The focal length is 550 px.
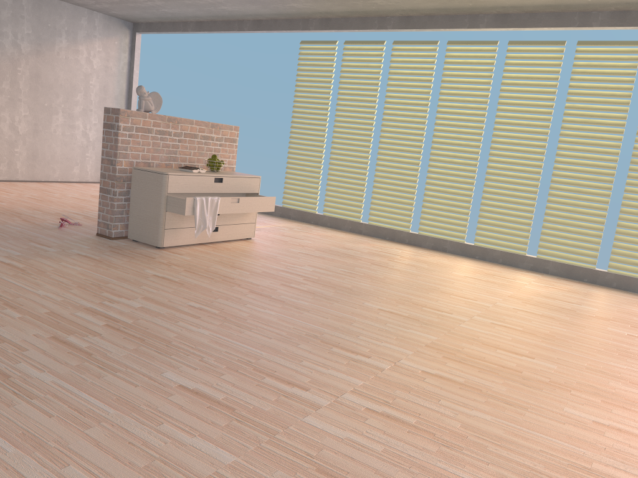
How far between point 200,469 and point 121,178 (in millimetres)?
3371

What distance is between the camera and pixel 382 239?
251 inches

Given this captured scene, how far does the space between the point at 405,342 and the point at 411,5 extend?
13.1ft

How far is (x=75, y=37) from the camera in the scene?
7736 millimetres

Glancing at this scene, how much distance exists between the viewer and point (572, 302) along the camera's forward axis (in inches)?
170

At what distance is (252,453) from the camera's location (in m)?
1.69

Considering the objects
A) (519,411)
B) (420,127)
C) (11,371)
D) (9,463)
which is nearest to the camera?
(9,463)

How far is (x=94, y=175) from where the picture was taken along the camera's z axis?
840cm

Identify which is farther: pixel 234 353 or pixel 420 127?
pixel 420 127

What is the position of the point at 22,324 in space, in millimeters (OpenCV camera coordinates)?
(-1337, 386, 2489)

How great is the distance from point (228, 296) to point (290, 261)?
1274mm

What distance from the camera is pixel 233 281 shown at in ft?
12.1

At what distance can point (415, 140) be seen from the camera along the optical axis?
6.11m

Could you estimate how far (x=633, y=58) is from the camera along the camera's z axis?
16.2ft

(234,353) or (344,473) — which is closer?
(344,473)

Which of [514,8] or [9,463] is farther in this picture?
[514,8]

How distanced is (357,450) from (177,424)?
23.2 inches

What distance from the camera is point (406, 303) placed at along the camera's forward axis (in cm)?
367

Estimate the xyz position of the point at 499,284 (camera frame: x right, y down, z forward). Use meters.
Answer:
(1.52, 0.38, 4.64)

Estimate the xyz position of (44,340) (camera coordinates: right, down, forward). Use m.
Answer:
(-1.17, 0.43, 2.35)

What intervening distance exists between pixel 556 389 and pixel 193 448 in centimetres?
168

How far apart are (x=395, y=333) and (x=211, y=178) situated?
238cm

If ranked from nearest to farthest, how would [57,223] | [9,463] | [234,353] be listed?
[9,463]
[234,353]
[57,223]
